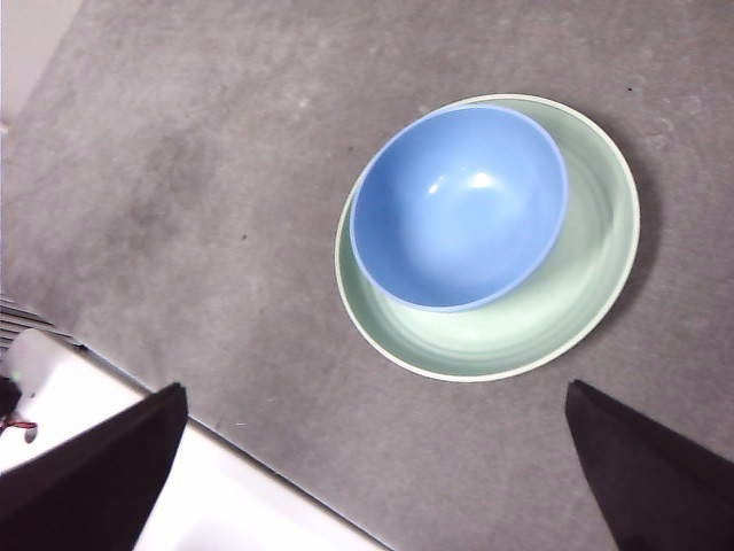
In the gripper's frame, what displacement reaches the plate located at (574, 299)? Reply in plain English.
The gripper should go 120 mm to the right, 56 mm down and 184 mm forward.
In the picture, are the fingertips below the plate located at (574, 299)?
Yes.
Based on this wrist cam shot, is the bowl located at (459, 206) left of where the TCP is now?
no
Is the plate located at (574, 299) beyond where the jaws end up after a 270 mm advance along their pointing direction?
no
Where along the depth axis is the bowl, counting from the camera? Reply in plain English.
Around 372 mm.
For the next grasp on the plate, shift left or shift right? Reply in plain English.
Confirmed: right.
